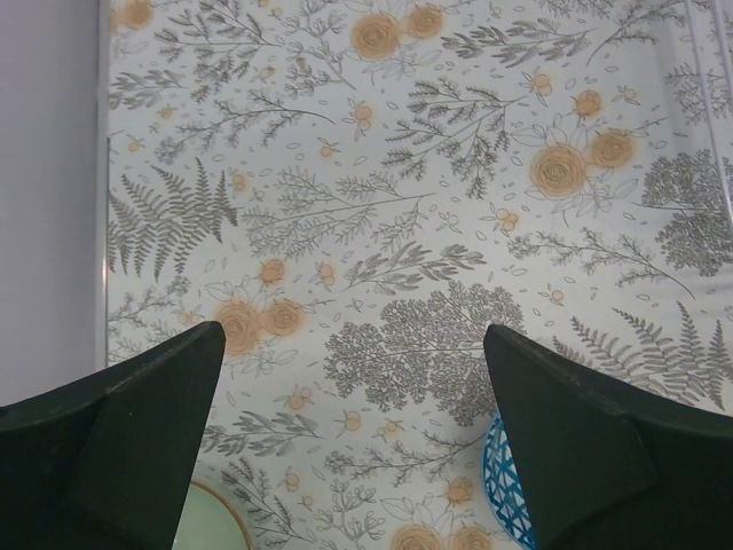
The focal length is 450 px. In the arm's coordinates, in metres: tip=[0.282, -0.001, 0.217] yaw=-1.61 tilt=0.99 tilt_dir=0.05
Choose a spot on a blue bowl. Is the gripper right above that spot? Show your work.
Blue bowl: at (502, 486)
Where the gripper would land: (393, 329)
Gap right in the picture ≈ 0.070 m
Gap up in the picture ≈ -0.093 m
Picture right, in the arm's axes = (cos(yaw), sin(yaw)) = (cos(-1.61), sin(-1.61)) = (-0.039, -0.999)
Picture up, in the arm's axes = (-sin(yaw), cos(yaw)) = (0.999, -0.039)
Move = gap right × picture right + gap up × picture up = 0.070 × (-0.039, -0.999) + (-0.093) × (0.999, -0.039) = (-0.096, -0.066) m
Goal = tip + move = (0.282, -0.001) + (-0.096, -0.066) = (0.186, -0.067) m
Length of the move = √((-0.096)² + (-0.066)²) = 0.116 m
Lined up (within 0.02 m)? 0.116 ≥ 0.02, so no
